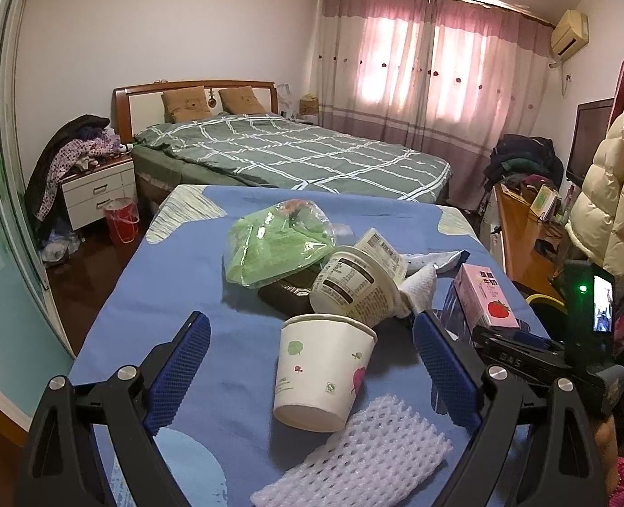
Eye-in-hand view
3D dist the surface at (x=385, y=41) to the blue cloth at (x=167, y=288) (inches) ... 140.5
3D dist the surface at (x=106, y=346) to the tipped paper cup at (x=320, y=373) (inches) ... 8.7
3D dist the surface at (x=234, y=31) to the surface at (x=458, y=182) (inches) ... 116.6
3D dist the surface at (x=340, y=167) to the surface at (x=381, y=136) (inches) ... 78.6
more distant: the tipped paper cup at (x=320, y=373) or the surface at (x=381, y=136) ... surface at (x=381, y=136)
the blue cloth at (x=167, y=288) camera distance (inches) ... 12.0
